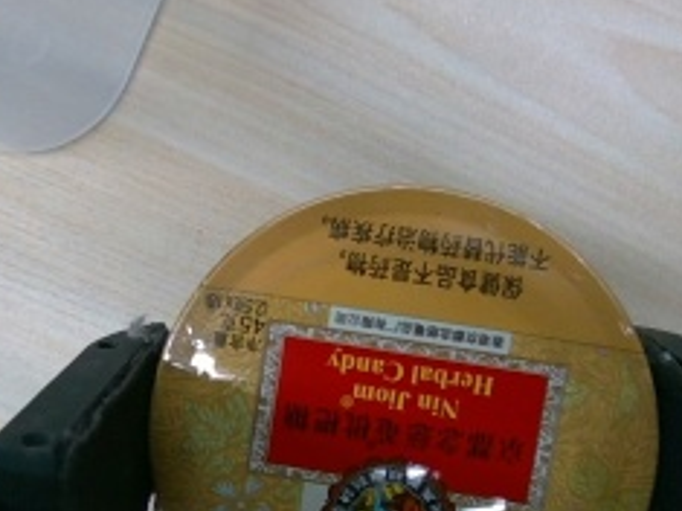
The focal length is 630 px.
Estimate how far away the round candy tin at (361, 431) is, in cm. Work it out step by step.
Real size ≈ 6.5 cm
Edges: (155, 431), (654, 431)
Size in pixels = 654 − 155 = 499 px
Distance from the camera = focal length × real size ÷ size in pixels = 630 × 6.5 ÷ 499 = 8.2 cm
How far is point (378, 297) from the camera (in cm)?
8.1
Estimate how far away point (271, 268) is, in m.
0.082
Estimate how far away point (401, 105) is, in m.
0.154
